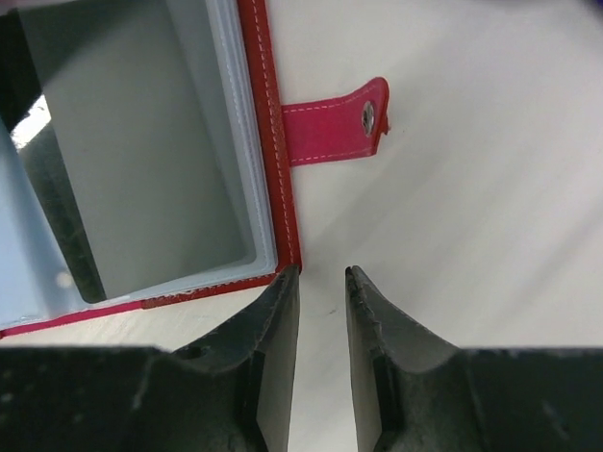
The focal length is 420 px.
Operator: Estimate the distance from the camera to the spot at pixel (x=40, y=262). Report lengths in inches.
Robot: About 5.4 inches
Operator: What's the range from the camera to the spot at pixel (x=446, y=36), in inches?
Robot: About 5.9 inches
Operator: Who's closer to the camera, the grey card seen at (x=132, y=138) or the spot at pixel (x=298, y=224)?
Robot: The grey card seen at (x=132, y=138)
Operator: Okay, how far behind the spot at pixel (x=8, y=57) does the spot at pixel (x=405, y=100) sit, in inches?
Robot: About 1.2 inches
Operator: how far away is the spot at pixel (x=446, y=36) from the grey card seen at (x=132, y=138)
Report lengths in inches.
Robot: About 4.5 inches
Operator: Please estimate how far the spot at pixel (x=40, y=262) lies from the spot at pixel (x=412, y=62). Report lengths in inches.
Robot: About 5.6 inches
